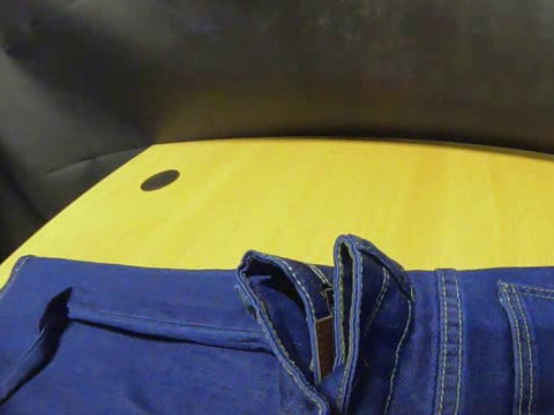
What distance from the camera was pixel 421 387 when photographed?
0.145m

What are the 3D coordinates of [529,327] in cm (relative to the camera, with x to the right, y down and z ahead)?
(13.7, 6.5, 16.4)

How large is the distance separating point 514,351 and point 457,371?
1.45 inches

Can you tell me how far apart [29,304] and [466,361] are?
0.309m

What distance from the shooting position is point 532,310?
0.174 meters

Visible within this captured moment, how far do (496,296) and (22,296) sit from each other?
34.9 cm

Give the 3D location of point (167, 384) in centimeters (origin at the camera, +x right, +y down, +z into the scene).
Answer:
(-6.0, 10.3, 17.6)

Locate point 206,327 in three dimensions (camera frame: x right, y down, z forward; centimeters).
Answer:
(-4.0, 7.4, 19.8)

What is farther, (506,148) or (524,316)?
(506,148)

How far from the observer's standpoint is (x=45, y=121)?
0.522 metres

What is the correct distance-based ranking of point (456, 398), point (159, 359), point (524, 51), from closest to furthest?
point (456, 398), point (159, 359), point (524, 51)

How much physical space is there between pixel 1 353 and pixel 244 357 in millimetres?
192

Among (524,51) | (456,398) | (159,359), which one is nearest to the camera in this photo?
(456,398)

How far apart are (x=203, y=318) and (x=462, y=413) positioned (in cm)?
14.9

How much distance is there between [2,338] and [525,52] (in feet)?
1.785

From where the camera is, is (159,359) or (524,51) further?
(524,51)

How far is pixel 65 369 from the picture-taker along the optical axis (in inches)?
7.60

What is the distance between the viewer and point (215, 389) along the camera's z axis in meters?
0.170

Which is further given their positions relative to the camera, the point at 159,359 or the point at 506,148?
the point at 506,148

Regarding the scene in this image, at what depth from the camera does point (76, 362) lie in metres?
0.197

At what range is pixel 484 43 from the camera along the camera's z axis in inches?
12.18

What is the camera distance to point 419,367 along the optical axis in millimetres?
154

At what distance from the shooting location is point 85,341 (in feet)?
0.695
